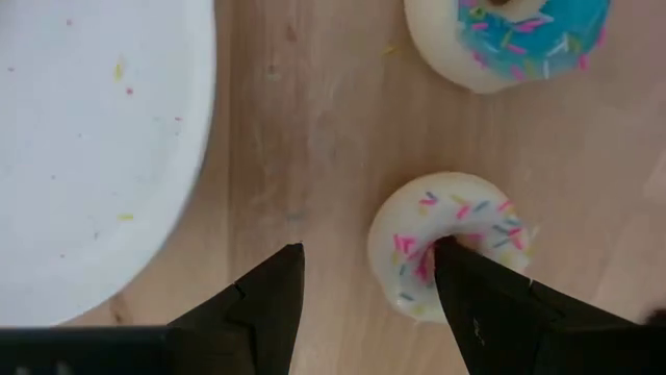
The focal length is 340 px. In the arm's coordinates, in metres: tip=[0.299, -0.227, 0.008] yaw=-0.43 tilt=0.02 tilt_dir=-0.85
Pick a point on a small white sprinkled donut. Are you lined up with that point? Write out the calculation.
Small white sprinkled donut: at (458, 224)
Spot straight below the gripper: (366, 249)
Gap right in the image ≈ 0.026 m
Gap up in the image ≈ 0.014 m
Image right, in the arm's axes = (cos(yaw), sin(yaw)) = (cos(-0.43), sin(-0.43)) = (0.909, -0.417)
Image up, in the arm's axes = (-sin(yaw), cos(yaw)) = (0.417, 0.909)
Move = gap right · image right + gap up · image up = 0.026 · (0.909, -0.417) + 0.014 · (0.417, 0.909) = (0.029, 0.002) m
New position = tip + move = (0.299, -0.227) + (0.029, 0.002) = (0.328, -0.225) m
Distance to move = √(0.029² + 0.002²) = 0.029 m
Lined up (within 0.02 m)? 0.029 ≥ 0.02, so no
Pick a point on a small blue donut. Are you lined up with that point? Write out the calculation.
Small blue donut: at (510, 36)
Spot straight below the gripper: (366, 249)
Gap right in the image ≈ 0.032 m
Gap up in the image ≈ 0.063 m
Image right, in the arm's axes = (cos(yaw), sin(yaw)) = (cos(-0.43), sin(-0.43)) = (0.909, -0.417)
Image up, in the arm's axes = (-sin(yaw), cos(yaw)) = (0.417, 0.909)
Move = gap right · image right + gap up · image up = 0.032 · (0.909, -0.417) + 0.063 · (0.417, 0.909) = (0.055, 0.044) m
New position = tip + move = (0.299, -0.227) + (0.055, 0.044) = (0.354, -0.183) m
Distance to move = √(0.055² + 0.044²) = 0.070 m
Lined up (within 0.02 m)? 0.070 ≥ 0.02, so no
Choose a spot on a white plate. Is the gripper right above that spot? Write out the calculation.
White plate: at (82, 156)
Spot straight below the gripper: (366, 249)
Gap right in the image ≈ -0.091 m
Gap up in the image ≈ 0.030 m
Image right, in the arm's axes = (cos(yaw), sin(yaw)) = (cos(-0.43), sin(-0.43)) = (0.909, -0.417)
Image up, in the arm's axes = (-sin(yaw), cos(yaw)) = (0.417, 0.909)
Move = gap right · image right + gap up · image up = -0.091 · (0.909, -0.417) + 0.030 · (0.417, 0.909) = (-0.070, 0.065) m
New position = tip + move = (0.299, -0.227) + (-0.070, 0.065) = (0.229, -0.162) m
Distance to move = √((-0.070)² + 0.065²) = 0.096 m
Lined up (within 0.02 m)? 0.096 ≥ 0.02, so no
